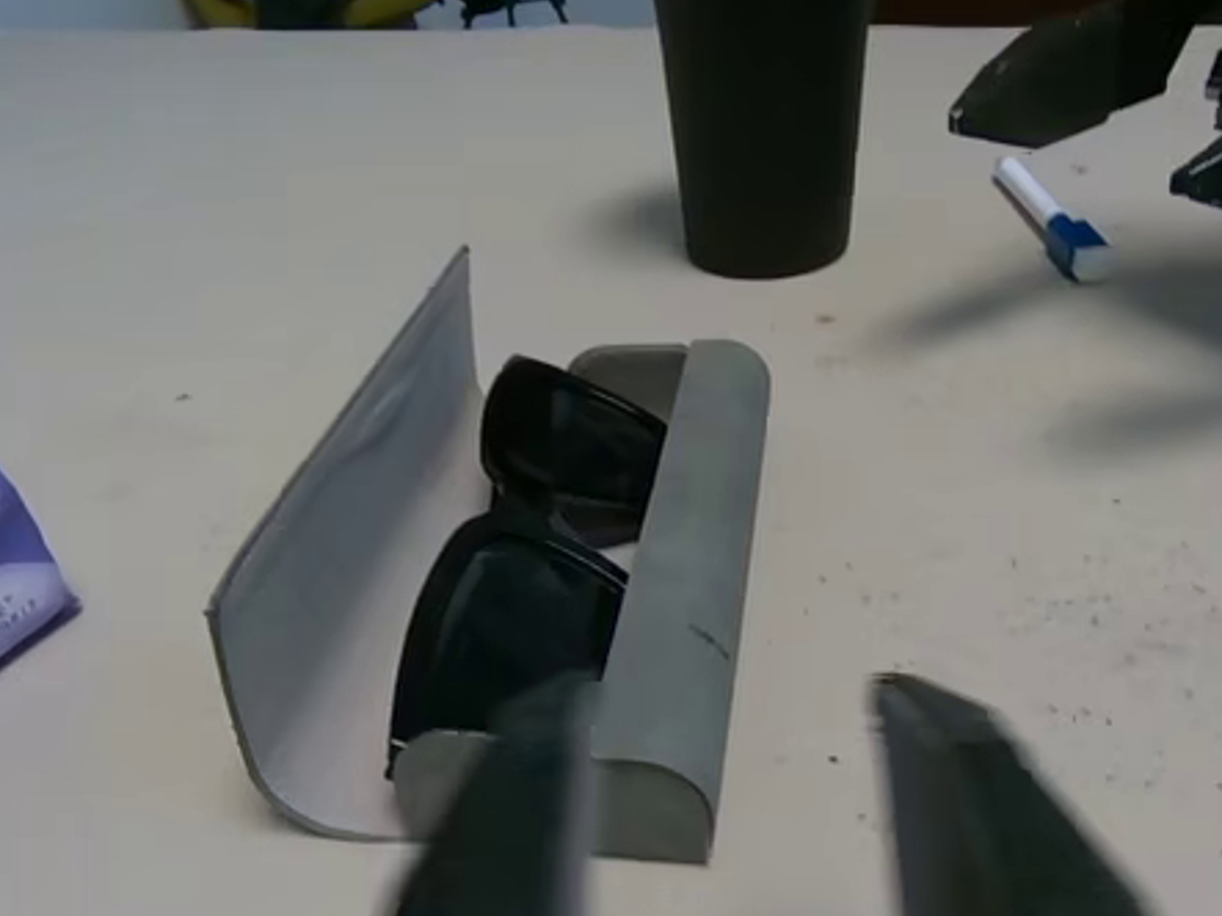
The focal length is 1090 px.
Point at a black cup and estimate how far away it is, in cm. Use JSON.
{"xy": [765, 12], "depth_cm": 31.9}
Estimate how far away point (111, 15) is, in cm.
154.3
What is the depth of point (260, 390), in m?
0.349
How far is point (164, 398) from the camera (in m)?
0.352
